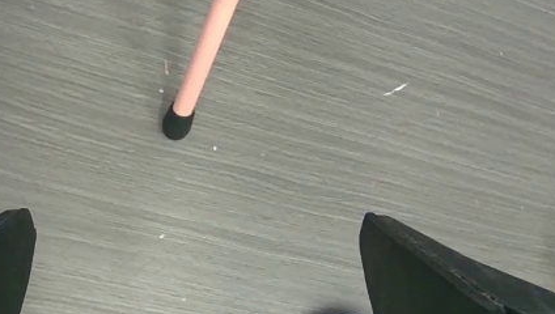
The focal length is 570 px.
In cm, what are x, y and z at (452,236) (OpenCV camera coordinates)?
(13.7, 6.3, 47.2)

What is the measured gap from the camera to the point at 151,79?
0.394m

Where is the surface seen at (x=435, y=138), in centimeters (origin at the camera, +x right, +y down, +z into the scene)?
(12.6, -1.6, 47.7)

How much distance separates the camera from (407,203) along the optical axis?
460 millimetres

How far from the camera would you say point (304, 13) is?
0.446 meters

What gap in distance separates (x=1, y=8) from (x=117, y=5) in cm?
7.8

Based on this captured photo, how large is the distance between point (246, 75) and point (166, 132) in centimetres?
7.8

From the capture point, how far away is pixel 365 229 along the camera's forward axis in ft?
0.488

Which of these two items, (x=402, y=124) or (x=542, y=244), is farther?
(x=542, y=244)

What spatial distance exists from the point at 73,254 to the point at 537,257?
376mm

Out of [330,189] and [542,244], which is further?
[542,244]

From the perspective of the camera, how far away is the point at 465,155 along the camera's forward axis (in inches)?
19.15

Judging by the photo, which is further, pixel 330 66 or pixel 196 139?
pixel 330 66

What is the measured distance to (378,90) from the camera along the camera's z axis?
0.463 metres

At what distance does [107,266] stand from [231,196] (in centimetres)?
9.9

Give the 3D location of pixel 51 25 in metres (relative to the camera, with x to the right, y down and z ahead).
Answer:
(-0.155, -0.091, 0.371)

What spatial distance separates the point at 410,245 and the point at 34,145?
30.4 centimetres

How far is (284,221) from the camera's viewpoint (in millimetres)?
419

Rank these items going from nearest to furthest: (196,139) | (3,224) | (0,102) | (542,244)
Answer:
(3,224) < (0,102) < (196,139) < (542,244)

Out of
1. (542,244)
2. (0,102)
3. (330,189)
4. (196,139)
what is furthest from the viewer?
(542,244)

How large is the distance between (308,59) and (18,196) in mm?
235

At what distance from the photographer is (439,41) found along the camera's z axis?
0.491 meters

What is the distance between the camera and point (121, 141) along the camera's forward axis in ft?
1.246
